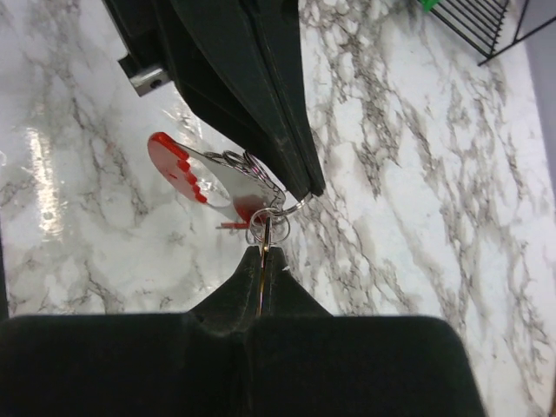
Query: Does point (254,56) sit beyond the 0.2 m mark from the camera? Return a boolean.
Result: False
Query: From the camera, how far is point (504,146)?
Result: 0.498 m.
Query: Say which is more distant from the camera: point (100,142) or point (512,376).
Result: Point (512,376).
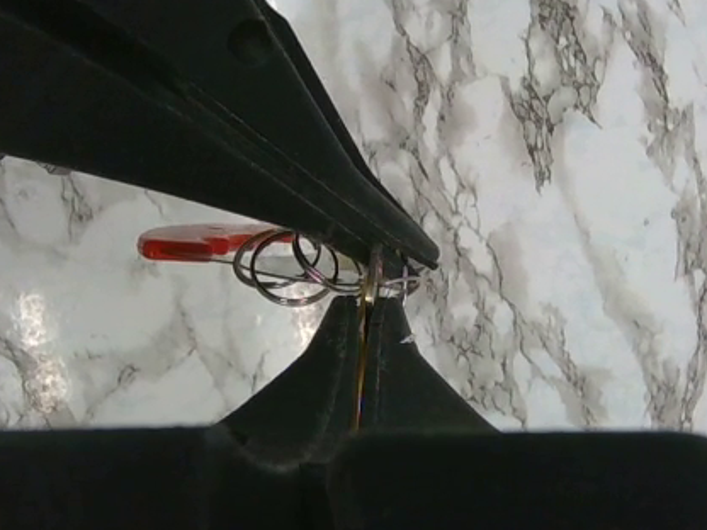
Query: Does point (135,310) sit beyond the 0.6 m mark from the camera? Return a boolean.
Result: False
Query: From the camera, how far is point (102,386)?
Result: 0.373 m.
Query: Say which is more distant from the camera: point (310,359) or point (658,267).
Result: Point (658,267).
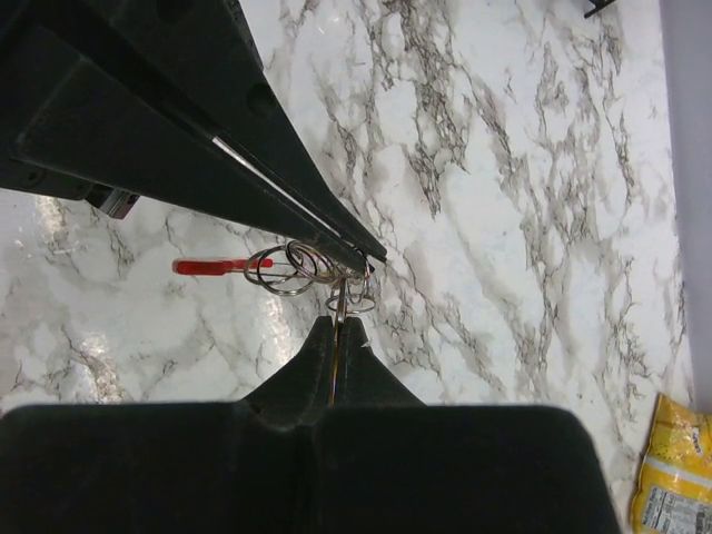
Query: Does point (571,336) sit beyond the 0.25 m mark from the camera? Return a boolean.
Result: True
Query: From the camera, how far is point (130,318)?
Result: 0.332 m.
Query: Say which is more distant from the camera: point (534,166) or point (233,472).
Result: Point (534,166).
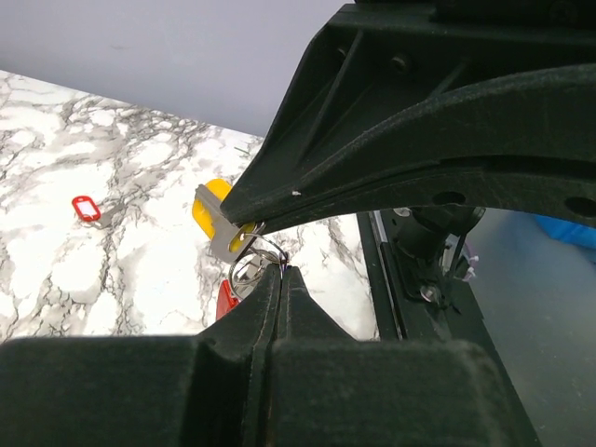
Query: Does point (348,196) sit beyond the 0.2 m mark from the camera? Return a boolean.
Result: False
Query: From the camera, how far is point (480,237)?
Result: 0.646 m.
Query: Say which is more distant from the camera: point (88,195) or point (304,91).
Result: Point (88,195).
